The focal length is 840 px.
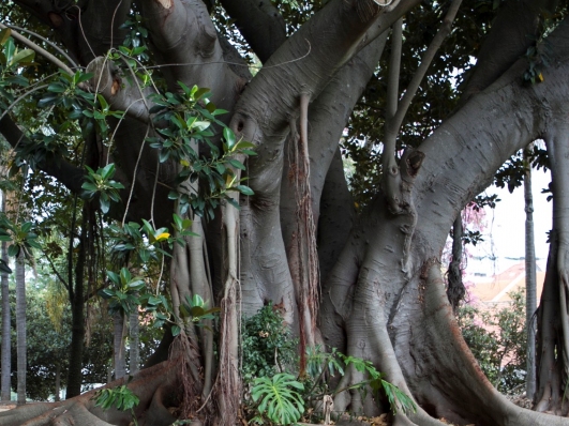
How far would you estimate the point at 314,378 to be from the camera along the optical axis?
23.2 feet

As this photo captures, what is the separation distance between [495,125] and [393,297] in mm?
1888

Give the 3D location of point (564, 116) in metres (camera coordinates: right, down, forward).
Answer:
(2.66, -0.92, 8.25)

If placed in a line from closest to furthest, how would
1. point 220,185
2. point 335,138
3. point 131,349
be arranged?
point 220,185 < point 335,138 < point 131,349

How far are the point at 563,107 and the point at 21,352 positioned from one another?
1265cm

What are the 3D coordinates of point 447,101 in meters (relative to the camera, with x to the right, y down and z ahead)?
(2.15, -1.48, 11.35)

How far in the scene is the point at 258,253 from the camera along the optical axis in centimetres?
728

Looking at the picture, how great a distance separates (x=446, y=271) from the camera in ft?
48.8

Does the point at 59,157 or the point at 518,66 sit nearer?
the point at 59,157

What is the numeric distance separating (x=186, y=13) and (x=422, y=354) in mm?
3704

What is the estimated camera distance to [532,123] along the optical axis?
8.14 metres

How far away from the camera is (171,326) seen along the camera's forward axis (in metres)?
5.85

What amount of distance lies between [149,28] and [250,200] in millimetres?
1705

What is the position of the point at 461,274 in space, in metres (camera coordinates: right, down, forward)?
(2.88, 1.01, 13.92)

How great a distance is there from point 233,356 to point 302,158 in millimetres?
1694

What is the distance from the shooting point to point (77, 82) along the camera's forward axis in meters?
4.81

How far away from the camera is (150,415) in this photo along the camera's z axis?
6991 millimetres

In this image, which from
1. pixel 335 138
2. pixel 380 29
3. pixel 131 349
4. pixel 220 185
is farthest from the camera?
pixel 131 349

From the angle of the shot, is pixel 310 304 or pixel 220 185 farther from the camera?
pixel 310 304

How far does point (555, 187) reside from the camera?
818 centimetres

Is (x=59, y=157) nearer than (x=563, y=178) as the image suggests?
Yes

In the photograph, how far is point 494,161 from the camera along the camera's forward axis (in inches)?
321

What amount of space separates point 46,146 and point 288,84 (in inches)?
83.6
